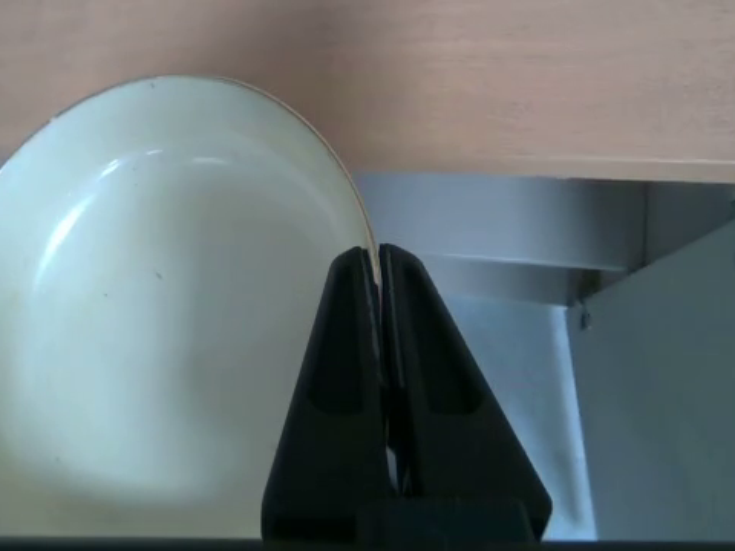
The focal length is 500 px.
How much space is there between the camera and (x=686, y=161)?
16.3 cm

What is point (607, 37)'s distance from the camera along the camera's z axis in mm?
173

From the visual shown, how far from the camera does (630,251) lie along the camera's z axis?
51.4 cm

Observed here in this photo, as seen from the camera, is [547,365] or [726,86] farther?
[547,365]

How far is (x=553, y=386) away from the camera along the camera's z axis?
903 mm

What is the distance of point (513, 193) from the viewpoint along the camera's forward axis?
20.91 inches

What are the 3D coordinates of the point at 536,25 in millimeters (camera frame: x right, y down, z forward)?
(59, -88, 179)

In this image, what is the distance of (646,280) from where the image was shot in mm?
465

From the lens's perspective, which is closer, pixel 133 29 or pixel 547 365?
pixel 133 29

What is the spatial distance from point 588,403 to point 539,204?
1.115 feet

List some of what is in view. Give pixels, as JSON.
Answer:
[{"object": "plate-bowl", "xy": [141, 306]}]

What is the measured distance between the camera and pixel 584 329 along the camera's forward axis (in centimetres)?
70.2

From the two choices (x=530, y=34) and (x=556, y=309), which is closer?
(x=530, y=34)

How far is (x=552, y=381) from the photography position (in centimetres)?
90.5

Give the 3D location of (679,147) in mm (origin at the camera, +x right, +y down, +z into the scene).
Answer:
(98, -40, 163)

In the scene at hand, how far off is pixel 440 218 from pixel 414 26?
14.19 inches

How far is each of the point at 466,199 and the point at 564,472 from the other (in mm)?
582
